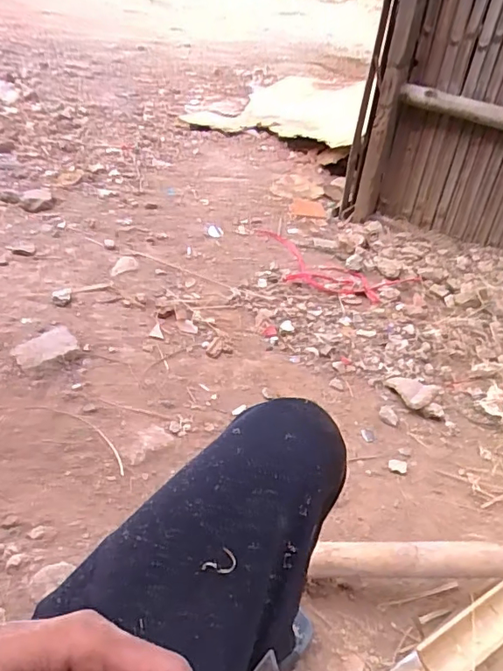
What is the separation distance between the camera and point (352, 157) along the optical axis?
1.983 meters

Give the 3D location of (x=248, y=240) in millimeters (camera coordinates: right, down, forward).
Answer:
(-13, -325, 1774)

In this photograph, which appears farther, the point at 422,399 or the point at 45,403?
the point at 422,399

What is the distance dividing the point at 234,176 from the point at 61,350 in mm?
1361

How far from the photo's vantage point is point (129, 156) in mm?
2183

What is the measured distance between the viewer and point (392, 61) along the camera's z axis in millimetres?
1749

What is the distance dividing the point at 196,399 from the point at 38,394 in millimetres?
329

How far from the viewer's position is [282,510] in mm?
358

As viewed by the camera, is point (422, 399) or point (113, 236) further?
point (113, 236)

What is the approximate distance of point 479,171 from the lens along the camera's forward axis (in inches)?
70.05

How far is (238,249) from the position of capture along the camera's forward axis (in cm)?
169.6

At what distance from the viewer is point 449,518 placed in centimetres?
95.2

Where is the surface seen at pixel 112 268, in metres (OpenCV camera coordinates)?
(-0.400, -0.192, 1.471)

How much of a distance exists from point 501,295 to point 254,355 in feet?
2.864

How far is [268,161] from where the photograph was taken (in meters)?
2.415

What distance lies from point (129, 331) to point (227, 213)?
823 millimetres

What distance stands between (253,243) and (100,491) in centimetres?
108.0

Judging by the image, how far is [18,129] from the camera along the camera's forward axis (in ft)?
7.662

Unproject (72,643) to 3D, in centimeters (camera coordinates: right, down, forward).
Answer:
(-7.2, 12.3, 19.8)

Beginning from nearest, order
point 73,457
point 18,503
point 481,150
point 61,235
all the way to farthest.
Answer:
point 18,503 → point 73,457 → point 61,235 → point 481,150

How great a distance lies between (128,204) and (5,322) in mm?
768

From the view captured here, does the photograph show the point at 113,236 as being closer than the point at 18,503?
No

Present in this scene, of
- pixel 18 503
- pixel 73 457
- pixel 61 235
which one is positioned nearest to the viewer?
pixel 18 503
